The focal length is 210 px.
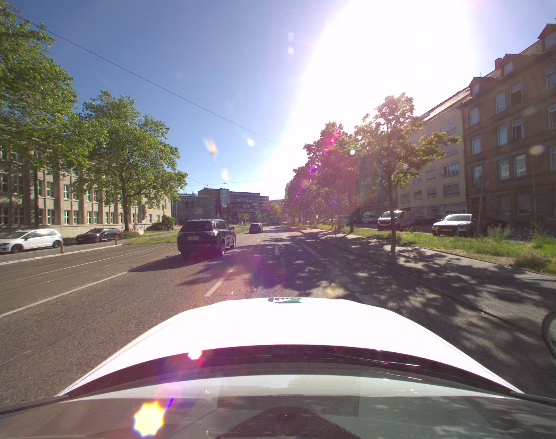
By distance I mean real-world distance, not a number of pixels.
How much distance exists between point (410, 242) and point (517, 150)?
67.4 ft

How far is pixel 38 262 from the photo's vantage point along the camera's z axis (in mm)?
10226

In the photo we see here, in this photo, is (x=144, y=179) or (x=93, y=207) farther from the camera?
(x=93, y=207)

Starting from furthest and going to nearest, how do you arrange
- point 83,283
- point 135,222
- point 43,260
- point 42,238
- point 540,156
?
point 135,222
point 540,156
point 42,238
point 43,260
point 83,283

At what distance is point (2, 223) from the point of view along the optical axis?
22065 millimetres

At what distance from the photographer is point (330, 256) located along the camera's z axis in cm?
887

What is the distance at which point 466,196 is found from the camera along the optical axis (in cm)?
2580

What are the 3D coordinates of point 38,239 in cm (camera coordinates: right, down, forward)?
(-1868, 158, 1599)

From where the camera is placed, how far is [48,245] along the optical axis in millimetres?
16561

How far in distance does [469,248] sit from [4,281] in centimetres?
1585

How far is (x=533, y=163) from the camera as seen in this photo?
62.3 feet

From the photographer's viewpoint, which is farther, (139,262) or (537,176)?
(537,176)

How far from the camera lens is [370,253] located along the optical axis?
910cm

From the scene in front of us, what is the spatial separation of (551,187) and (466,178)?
26.4ft

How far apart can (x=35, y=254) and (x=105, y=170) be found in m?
19.5

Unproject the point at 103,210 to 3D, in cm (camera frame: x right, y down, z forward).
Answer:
(-2961, -134, 3447)

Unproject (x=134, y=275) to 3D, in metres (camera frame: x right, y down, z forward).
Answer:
(-4.57, 1.76, 6.46)

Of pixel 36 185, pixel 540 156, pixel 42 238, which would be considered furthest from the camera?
pixel 36 185

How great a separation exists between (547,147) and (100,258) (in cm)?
3411

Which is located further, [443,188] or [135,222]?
[135,222]

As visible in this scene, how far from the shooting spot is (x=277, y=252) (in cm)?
1027

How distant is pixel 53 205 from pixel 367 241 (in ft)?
125

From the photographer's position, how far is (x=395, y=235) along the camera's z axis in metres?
12.6
